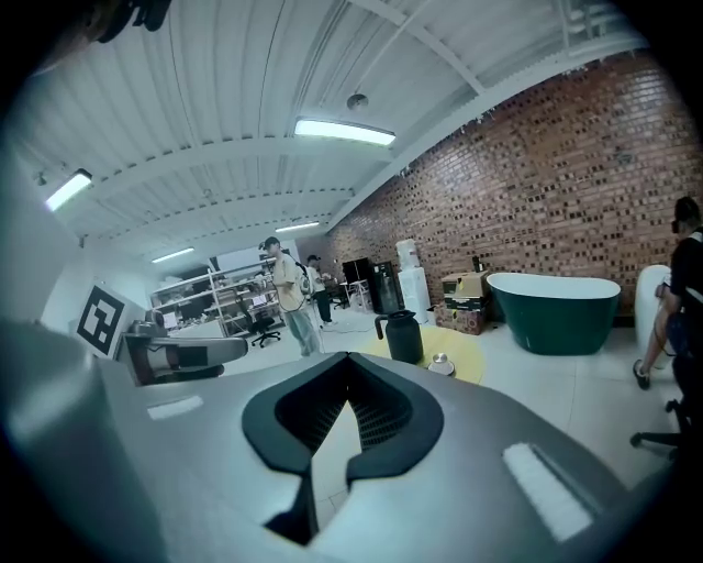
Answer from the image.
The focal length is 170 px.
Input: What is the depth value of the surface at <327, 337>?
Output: It's roughly 2.80 metres from the lens.
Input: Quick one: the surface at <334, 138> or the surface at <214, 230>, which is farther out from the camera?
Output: The surface at <214, 230> is farther.
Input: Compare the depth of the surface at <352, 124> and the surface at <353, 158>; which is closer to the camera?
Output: The surface at <352, 124>.
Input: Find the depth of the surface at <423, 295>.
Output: Looks like 2.33 metres.
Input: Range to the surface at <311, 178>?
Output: It's about 2.54 metres away.
